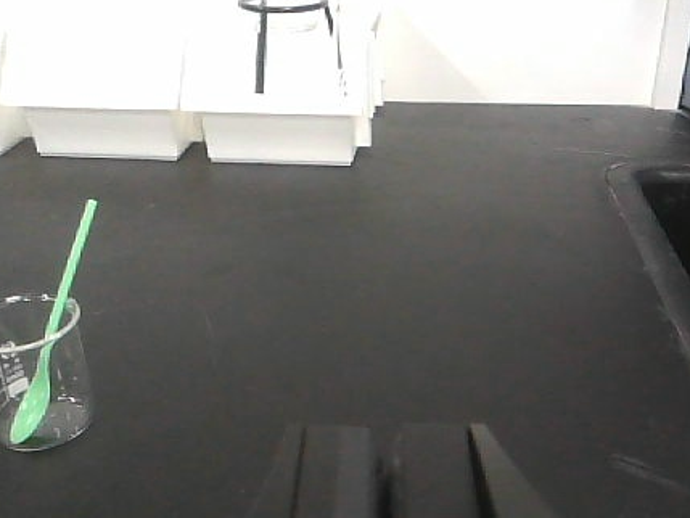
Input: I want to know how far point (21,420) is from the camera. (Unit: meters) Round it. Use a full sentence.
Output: Along the camera's viewing axis, point (21,420) is 0.37 meters out.
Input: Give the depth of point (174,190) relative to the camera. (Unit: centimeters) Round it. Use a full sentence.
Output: Point (174,190) appears at a camera distance of 66 centimeters.
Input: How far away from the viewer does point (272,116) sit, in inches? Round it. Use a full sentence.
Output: Looking through the camera, point (272,116) is about 27 inches away.
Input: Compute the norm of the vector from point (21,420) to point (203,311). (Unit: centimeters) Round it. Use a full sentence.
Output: The distance of point (21,420) from point (203,311) is about 14 centimeters.
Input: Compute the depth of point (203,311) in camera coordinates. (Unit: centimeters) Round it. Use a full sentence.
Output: Along the camera's viewing axis, point (203,311) is 49 centimeters out.
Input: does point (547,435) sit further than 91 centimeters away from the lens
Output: no
